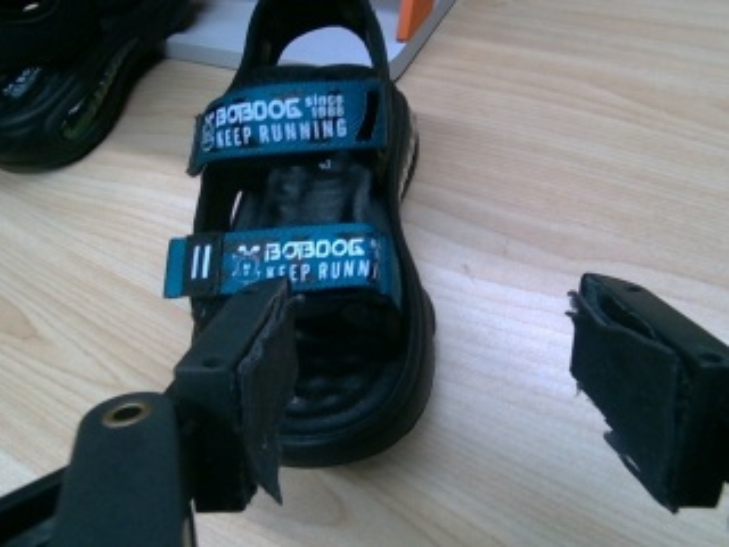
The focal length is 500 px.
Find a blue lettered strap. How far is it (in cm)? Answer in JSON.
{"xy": [301, 117], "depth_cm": 14.0}
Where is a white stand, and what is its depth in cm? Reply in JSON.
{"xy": [208, 44], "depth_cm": 30.8}
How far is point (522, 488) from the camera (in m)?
0.156
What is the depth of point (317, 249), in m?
0.139
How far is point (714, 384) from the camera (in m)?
0.067
